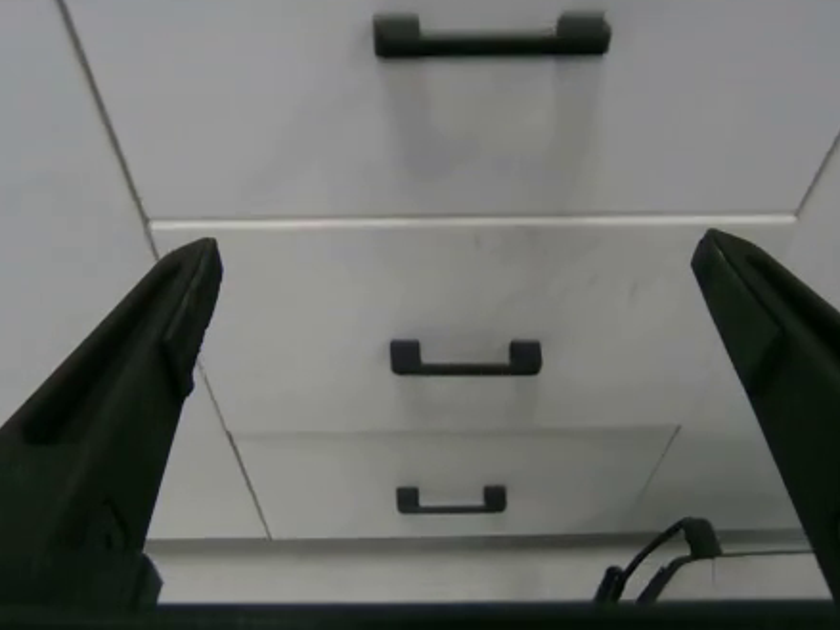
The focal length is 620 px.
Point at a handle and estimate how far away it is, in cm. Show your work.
Position in the image: (578, 37)
Endpoints: (373, 36), (609, 34)
Apparent size = √((609 − 373)² + (36 − 34)²) = 236 px
Real size ≈ 10.6 cm
Distance = focal length × real size / apparent size = 620 × 10.6 / 236 = 27.8 cm
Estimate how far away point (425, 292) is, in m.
0.398
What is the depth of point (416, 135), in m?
0.326
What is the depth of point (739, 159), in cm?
33.6
